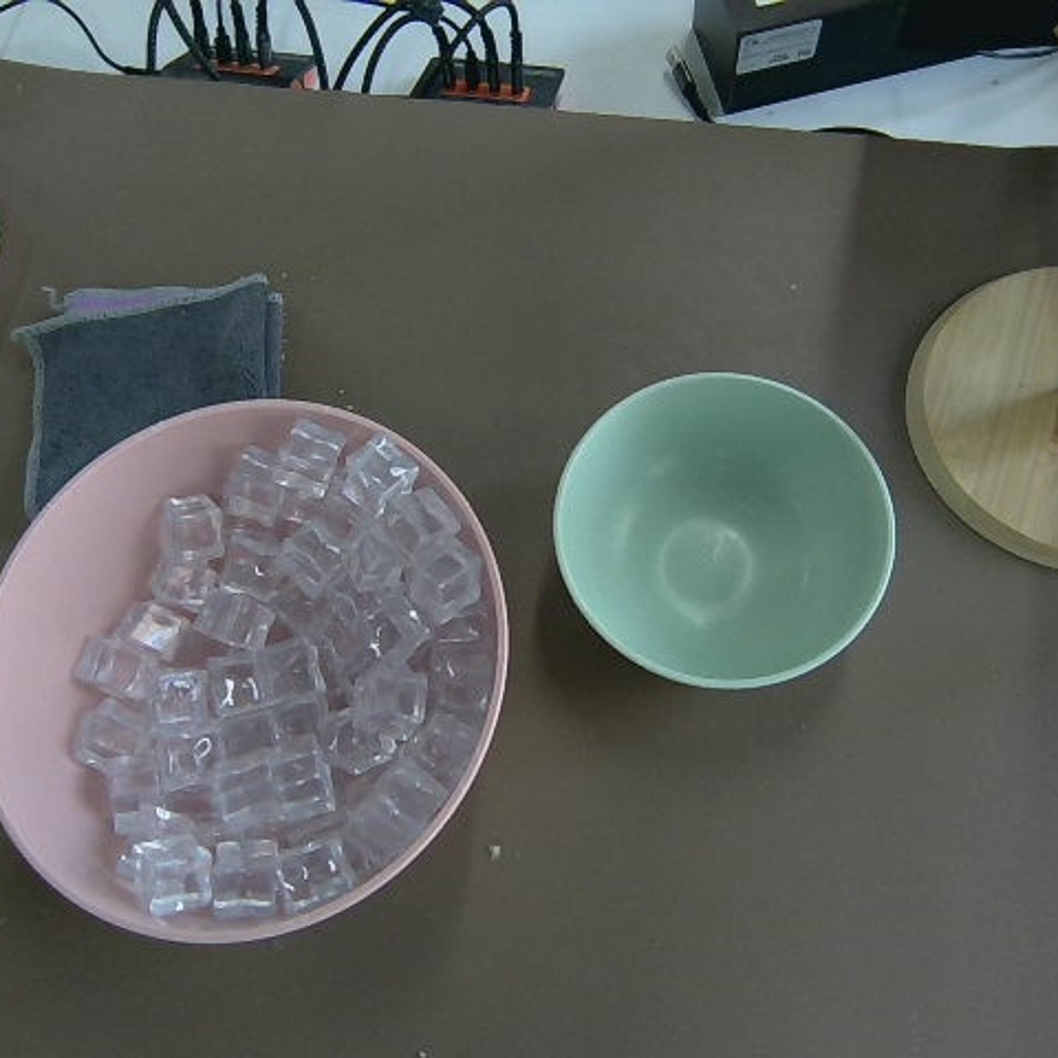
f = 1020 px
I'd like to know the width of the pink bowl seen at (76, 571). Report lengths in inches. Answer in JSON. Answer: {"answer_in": 7.8}
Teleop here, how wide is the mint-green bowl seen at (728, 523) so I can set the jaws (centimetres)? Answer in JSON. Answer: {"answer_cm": 13.4}
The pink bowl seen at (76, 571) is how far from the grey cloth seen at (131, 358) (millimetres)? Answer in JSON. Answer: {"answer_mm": 148}
